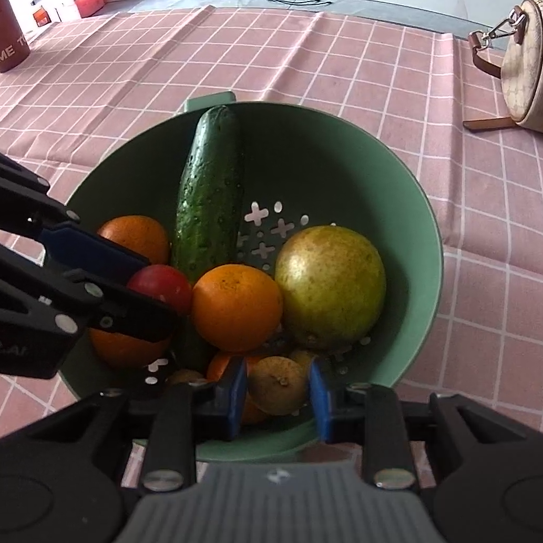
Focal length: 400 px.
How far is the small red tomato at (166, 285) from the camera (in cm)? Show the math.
Actual size ≈ 2.7 cm
Endpoints: (138, 271), (191, 299)
Apparent size = √((191 − 138)² + (299 − 271)²) = 60 px
Depth = focal length × actual size ÷ apparent size = 400 × 2.7 ÷ 60 = 18.0 cm
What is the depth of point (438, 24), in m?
1.18
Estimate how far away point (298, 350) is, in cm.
19.0
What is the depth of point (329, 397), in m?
0.10
